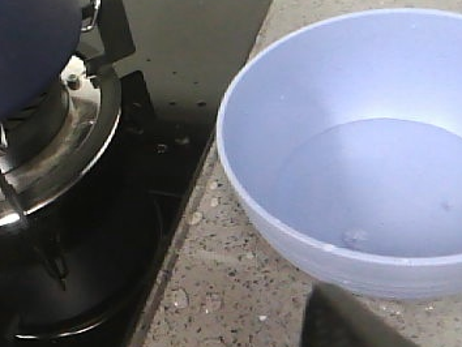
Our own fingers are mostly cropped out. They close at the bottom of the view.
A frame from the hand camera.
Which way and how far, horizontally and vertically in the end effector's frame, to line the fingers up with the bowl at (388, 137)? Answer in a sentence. Go 5.0 in to the right and 1.3 in down.
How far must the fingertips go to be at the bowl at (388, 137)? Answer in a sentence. The bowl is 10.0 in away.
